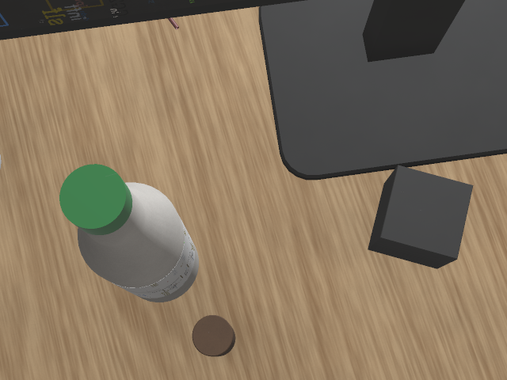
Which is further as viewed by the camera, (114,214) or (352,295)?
(352,295)

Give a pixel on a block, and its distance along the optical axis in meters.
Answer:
[421, 218], 0.486 meters

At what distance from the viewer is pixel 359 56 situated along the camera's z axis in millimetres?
564

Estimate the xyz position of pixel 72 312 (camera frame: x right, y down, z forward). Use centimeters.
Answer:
(-13.8, 9.3, 52.6)

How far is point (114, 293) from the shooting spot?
0.529m

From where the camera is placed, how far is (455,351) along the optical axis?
51.9 centimetres

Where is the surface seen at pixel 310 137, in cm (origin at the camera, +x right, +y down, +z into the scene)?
(4.5, -4.2, 54.8)

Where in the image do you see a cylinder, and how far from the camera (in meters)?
(213, 336), 0.452 meters

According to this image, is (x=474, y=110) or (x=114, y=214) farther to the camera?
(x=474, y=110)

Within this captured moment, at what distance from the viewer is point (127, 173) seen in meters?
0.551

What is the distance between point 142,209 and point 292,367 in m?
0.221

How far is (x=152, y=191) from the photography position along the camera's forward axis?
39.4 centimetres

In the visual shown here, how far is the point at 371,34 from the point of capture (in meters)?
0.538

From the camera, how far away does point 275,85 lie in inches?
21.99

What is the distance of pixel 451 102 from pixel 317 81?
0.358 feet

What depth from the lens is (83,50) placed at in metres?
0.577

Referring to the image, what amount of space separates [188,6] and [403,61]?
22.0cm

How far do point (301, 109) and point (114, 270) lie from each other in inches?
9.27

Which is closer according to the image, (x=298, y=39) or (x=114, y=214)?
(x=114, y=214)
